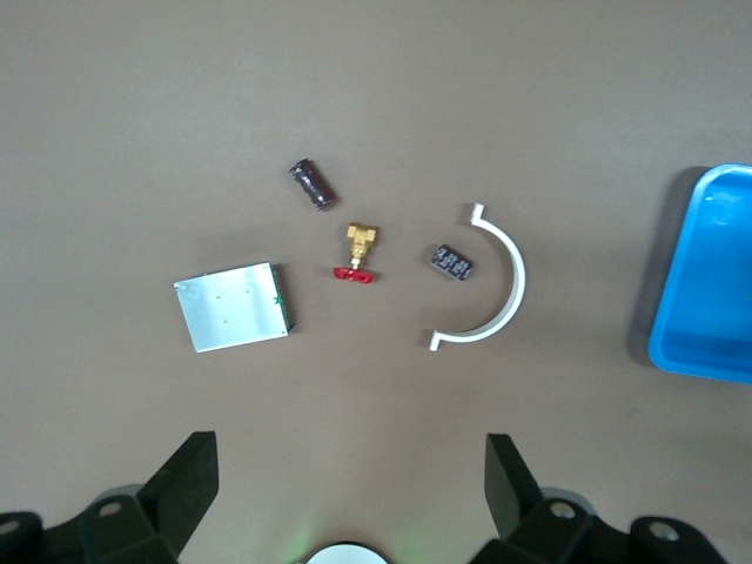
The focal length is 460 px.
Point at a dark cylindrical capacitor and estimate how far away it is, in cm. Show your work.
Position in the image: (314, 185)
Endpoints: (297, 162), (330, 204)
Apparent size = sqrt((330 - 297)**2 + (204 - 162)**2) = 53 px
Physical size ~ 6.4 cm
Distance = focal length * physical size / apparent size = 460 * 6.4 / 53 = 55.5 cm
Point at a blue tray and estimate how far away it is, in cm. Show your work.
Position in the image: (700, 337)
Endpoints: (700, 179), (700, 375)
Apparent size = 375 - 179 = 196 px
Physical size ~ 24.8 cm
Distance = focal length * physical size / apparent size = 460 * 24.8 / 196 = 58.2 cm
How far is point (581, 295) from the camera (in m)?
0.600
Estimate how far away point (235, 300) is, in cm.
58.6
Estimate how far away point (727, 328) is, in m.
0.597
